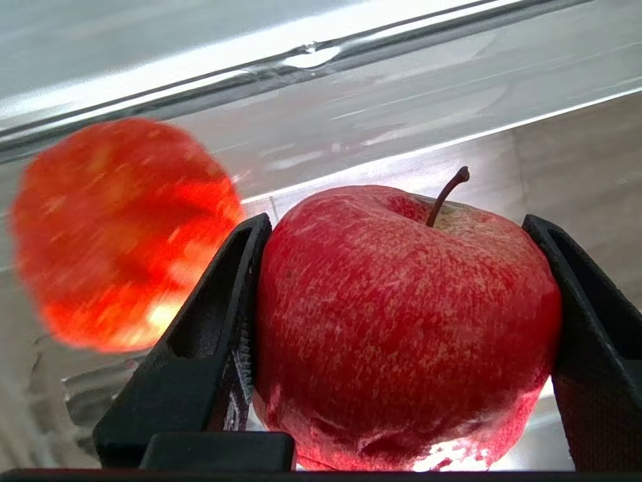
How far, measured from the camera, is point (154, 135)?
154 millimetres

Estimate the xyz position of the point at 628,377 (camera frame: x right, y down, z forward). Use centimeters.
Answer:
(5.1, 2.3, 6.7)

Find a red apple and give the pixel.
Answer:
(399, 321)

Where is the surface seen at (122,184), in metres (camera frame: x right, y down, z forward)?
(-0.066, -0.019, 0.149)

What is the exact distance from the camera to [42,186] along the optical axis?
15.2cm

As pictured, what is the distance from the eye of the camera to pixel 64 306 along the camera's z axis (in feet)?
0.50

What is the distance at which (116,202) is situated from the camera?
14.9cm

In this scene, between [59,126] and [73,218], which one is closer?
[73,218]

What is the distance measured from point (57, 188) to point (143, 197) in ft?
0.09

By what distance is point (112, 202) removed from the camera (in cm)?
14.9

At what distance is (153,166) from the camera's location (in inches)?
5.95

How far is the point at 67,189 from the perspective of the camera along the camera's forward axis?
0.15 metres

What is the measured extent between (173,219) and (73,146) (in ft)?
0.14

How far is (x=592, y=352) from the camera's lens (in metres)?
0.08

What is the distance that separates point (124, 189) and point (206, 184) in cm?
2.6

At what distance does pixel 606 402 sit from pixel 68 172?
0.17 meters
